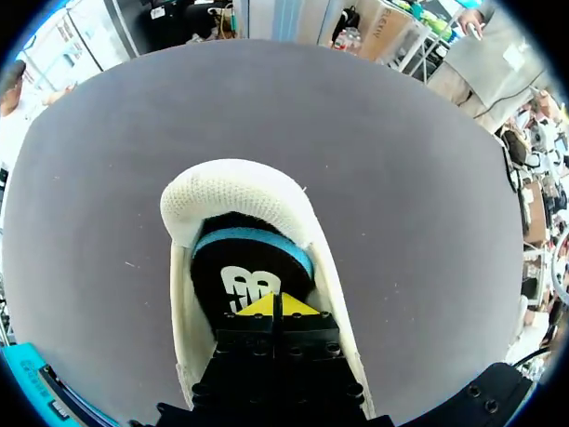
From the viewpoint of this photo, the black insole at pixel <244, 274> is 0.084 m away.
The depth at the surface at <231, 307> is 0.096 m.
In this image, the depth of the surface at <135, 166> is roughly 0.161 m.
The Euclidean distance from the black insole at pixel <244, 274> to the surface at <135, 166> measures 0.178 m.
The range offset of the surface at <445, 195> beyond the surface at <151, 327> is 0.070 m.
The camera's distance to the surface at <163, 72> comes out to 0.192 m.
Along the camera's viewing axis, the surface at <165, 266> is 0.146 m out.
